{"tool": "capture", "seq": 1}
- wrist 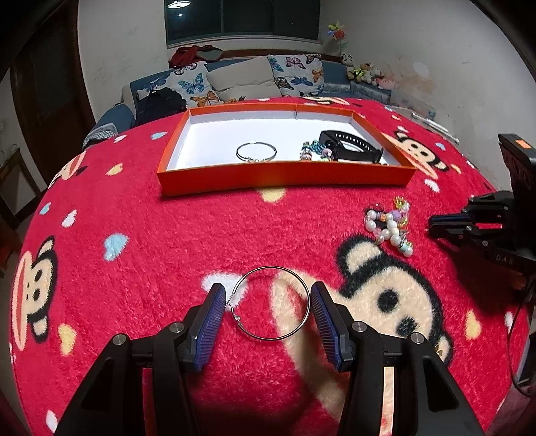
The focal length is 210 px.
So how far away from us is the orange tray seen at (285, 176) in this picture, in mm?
196 mm
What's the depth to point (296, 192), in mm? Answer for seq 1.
203 mm
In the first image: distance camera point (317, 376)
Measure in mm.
102 mm
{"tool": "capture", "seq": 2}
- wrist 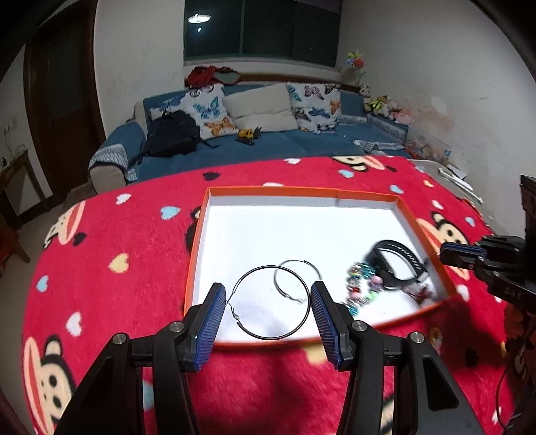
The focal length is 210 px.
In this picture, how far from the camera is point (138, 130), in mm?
1169 mm
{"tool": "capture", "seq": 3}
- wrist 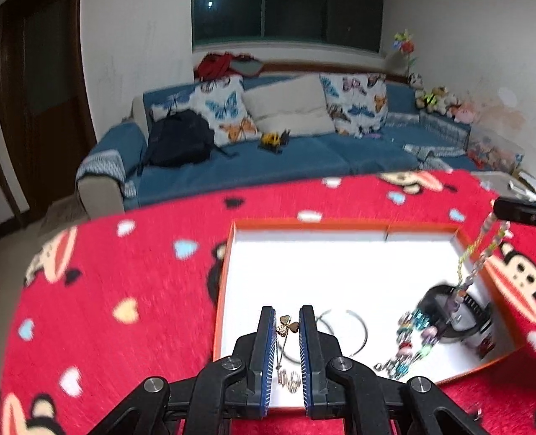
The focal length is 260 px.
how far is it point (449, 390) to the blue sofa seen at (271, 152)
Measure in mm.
1342 mm
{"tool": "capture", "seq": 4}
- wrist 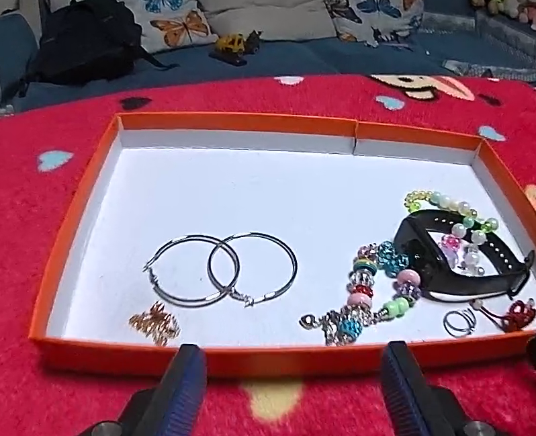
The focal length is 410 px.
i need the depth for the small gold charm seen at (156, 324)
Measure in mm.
200 mm
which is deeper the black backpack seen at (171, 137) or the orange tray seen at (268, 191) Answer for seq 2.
The black backpack
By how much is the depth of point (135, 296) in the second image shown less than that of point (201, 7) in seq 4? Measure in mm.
1352 mm
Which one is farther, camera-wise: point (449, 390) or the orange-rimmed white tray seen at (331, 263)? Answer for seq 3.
The orange-rimmed white tray seen at (331, 263)
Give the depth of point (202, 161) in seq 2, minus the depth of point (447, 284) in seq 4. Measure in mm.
864 mm
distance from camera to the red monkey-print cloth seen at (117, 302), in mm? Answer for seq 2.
172 mm
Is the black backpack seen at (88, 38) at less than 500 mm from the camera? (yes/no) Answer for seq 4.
No
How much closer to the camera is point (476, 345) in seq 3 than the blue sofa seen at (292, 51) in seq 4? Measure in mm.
1320 mm
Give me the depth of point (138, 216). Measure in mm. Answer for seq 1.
179 mm
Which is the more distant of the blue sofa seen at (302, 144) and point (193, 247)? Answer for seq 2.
The blue sofa seen at (302, 144)
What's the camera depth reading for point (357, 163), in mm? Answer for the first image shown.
191 mm
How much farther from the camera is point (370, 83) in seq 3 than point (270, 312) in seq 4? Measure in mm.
1488 mm
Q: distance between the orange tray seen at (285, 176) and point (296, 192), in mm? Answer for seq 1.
20 mm
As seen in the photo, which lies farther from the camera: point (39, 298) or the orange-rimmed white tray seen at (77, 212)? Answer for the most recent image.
The orange-rimmed white tray seen at (77, 212)
